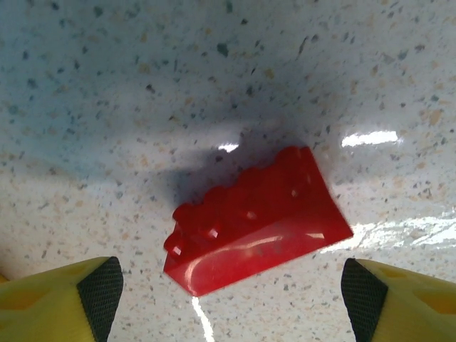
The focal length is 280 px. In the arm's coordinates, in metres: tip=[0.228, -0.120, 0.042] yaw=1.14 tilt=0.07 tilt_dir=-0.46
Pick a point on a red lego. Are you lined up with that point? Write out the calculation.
Red lego: at (278, 215)
Where the gripper would land: (231, 267)
Error right in the image ≈ 0.014 m
Error up in the image ≈ 0.022 m
Image right, in the arm's axes = (cos(yaw), sin(yaw)) = (cos(1.14), sin(1.14)) = (0.418, 0.909)
Image up, in the arm's axes = (-sin(yaw), cos(yaw)) = (-0.909, 0.418)
Move = error right × image right + error up × image up = 0.014 × (0.418, 0.909) + 0.022 × (-0.909, 0.418) = (-0.014, 0.022) m
Target = tip + move = (0.228, -0.120) + (-0.014, 0.022) = (0.214, -0.098) m
Distance to move = √((-0.014)² + 0.022²) = 0.026 m
Lined up (within 0.02 m)? 0.026 ≥ 0.02, so no
